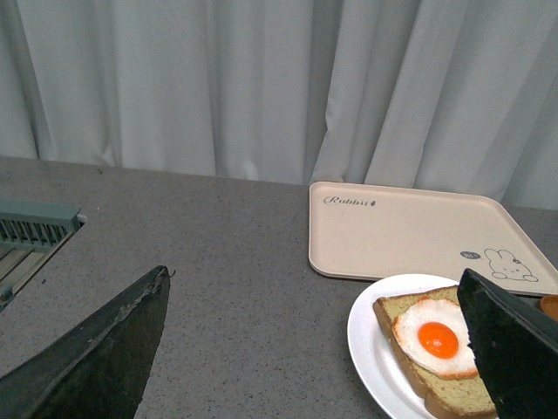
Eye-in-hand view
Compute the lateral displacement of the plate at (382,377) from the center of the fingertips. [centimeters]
9.6 to the right

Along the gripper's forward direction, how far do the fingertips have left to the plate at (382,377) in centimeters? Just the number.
14.4

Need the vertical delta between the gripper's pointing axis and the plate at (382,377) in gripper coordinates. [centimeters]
25.5 down

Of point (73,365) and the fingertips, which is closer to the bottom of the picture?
point (73,365)

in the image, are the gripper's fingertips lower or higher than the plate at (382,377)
higher

